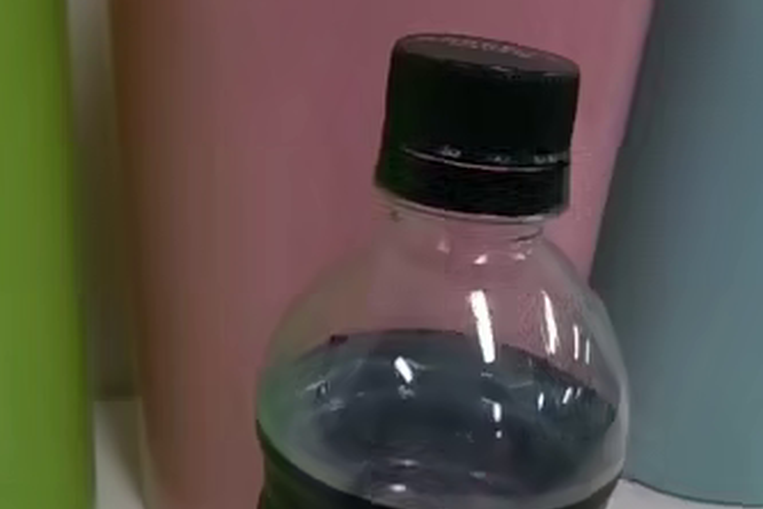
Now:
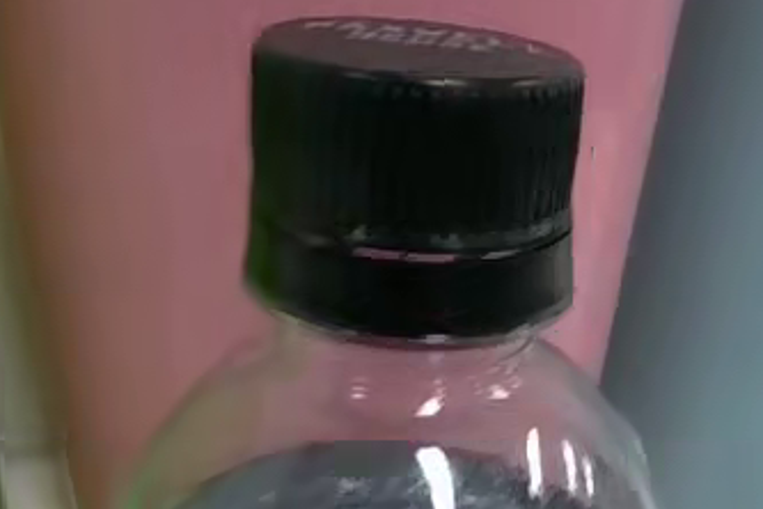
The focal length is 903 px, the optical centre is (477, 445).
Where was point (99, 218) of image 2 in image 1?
[202, 178]
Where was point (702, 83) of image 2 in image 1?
[657, 99]
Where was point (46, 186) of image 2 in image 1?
[158, 154]
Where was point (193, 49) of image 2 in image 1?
[291, 54]
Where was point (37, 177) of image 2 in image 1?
[151, 147]
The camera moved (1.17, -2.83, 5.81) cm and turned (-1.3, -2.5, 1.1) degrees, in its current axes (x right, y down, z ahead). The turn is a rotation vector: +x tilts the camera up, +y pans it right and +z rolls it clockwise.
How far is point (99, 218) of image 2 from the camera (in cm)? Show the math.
Same point in image 1: (202, 178)
Lens distortion: small
Without the rotation = (202, 178) rotated by (1.3, 2.5, -1.1) degrees = (238, 164)
Parallax in x = 238 − 99 = 139 px
Pixels from centre = 238 − 477 = -239 px
Depth = (focal length × move right − pixels from centre × move ahead) / parallax = (903 × 1.17 − (-239) × 5.81) / 139 = (1056.51 − (-1388.59)) / 139 = 2445.1 / 139 = 17.6 cm
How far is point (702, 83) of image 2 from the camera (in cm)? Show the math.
Same point in image 1: (657, 99)
Lens distortion: small
Without the rotation = (657, 99) rotated by (1.3, 2.5, -1.1) degrees = (693, 68)
Parallax in y = 68 − 83 = -15 px
Pixels from centre = 68 − 445 = -377 px
Depth = (focal length × move down − pixels from centre × move ahead) / parallax = (903 × (-2.83) − (-377) × 5.81) / (-15) = (-2555.49 − (-2190.37)) / (-15) = -365.12 / (-15) = 24.3 cm
